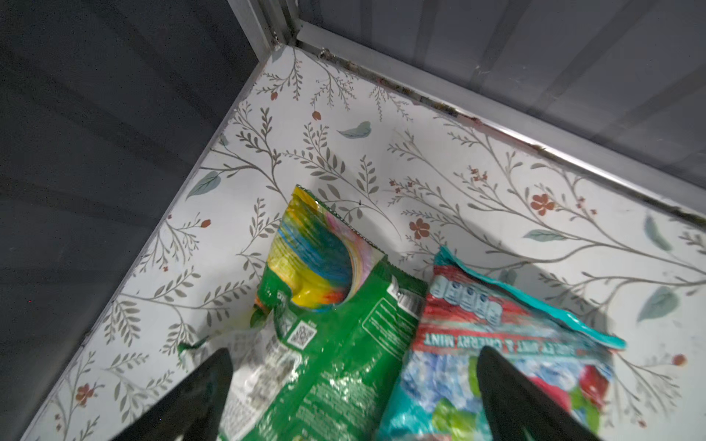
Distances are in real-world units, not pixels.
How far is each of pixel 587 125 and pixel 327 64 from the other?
227mm

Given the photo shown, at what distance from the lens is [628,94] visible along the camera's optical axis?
0.565ft

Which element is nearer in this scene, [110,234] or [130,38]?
[130,38]

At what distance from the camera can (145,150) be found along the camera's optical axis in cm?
21.4

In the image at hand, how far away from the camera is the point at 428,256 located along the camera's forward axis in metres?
0.185

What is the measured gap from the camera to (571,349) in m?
0.143

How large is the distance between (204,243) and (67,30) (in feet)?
0.465

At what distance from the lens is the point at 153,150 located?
220 mm

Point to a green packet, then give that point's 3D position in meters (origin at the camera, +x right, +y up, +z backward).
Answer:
(335, 344), at (-0.010, -0.067, -0.145)

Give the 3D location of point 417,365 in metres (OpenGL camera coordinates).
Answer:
(0.034, -0.073, -0.134)

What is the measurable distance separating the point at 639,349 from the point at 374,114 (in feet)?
0.796

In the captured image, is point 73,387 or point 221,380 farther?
point 73,387

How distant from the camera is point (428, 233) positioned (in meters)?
0.188

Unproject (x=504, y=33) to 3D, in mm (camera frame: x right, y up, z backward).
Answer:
(110, 127, -179)

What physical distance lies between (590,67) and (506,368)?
204 mm

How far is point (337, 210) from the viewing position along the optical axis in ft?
0.646

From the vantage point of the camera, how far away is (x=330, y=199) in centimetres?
19.9

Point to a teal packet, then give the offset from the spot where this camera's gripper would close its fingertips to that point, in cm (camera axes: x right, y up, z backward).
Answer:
(443, 371), offset (4.8, -2.3, -3.6)

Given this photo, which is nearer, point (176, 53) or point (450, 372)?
point (450, 372)
